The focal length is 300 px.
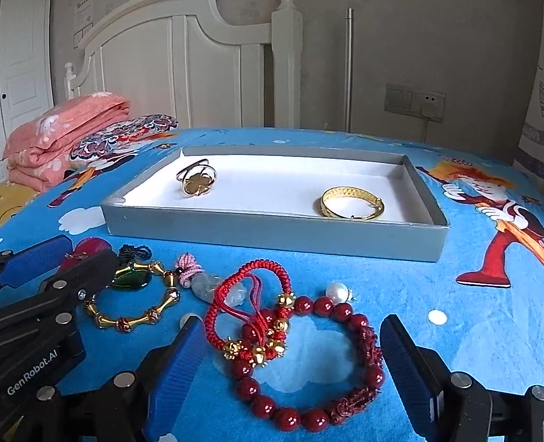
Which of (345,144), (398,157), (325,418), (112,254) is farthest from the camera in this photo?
(345,144)

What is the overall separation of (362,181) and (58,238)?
0.982 ft

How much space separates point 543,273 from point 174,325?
0.299 m

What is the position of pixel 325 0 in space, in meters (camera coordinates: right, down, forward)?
(0.143, -0.674, 0.700)

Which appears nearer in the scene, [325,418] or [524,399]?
[524,399]

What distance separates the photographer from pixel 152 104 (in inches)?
44.49

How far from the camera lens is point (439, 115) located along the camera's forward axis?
27.87 inches

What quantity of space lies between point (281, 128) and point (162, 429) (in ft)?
1.833

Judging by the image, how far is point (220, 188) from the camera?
0.319 metres

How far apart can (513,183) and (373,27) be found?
60.1 centimetres

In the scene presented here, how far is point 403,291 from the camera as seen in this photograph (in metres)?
0.178

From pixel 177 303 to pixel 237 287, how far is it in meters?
0.043

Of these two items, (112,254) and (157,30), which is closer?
(112,254)

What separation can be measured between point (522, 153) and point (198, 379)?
68.5 centimetres

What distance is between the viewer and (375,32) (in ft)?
2.250

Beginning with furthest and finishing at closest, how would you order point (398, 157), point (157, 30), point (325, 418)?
point (157, 30)
point (398, 157)
point (325, 418)

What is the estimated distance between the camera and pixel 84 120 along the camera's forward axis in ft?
3.268

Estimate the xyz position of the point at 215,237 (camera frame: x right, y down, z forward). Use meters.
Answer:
(-0.044, 0.012, 0.228)

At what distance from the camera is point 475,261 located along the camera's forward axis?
0.648ft

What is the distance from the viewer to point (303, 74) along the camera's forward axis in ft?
2.779

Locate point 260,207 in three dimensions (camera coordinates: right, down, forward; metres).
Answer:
(-0.011, -0.013, 0.282)

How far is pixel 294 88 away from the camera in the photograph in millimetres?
834

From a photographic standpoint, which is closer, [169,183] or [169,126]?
[169,183]
